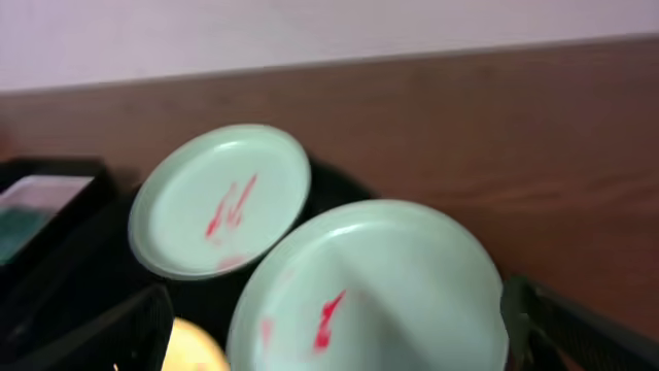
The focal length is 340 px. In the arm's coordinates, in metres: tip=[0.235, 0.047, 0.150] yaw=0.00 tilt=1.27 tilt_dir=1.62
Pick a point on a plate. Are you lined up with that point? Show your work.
Plate: at (222, 195)
Spot straight below the gripper: below the picture
Error right in the picture ≈ -0.135 m
Error up in the picture ≈ 0.205 m
Picture right, in the arm's axes = (cos(yaw), sin(yaw)) = (cos(0.00), sin(0.00)) = (1.000, 0.000)
Picture up, in the arm's axes = (-sin(yaw), cos(yaw)) = (0.000, 1.000)
Move = error right * picture right + error up * picture up = -0.135 * (1.000, 0.000) + 0.205 * (0.000, 1.000) = (-0.135, 0.205) m
New position = tip + move = (0.235, 0.047) + (-0.135, 0.205) = (0.100, 0.252) m
Distance to move = sqrt((-0.135)^2 + 0.205^2) = 0.245 m
Lined up (within 0.02 m)? 0.245 >= 0.02, so no
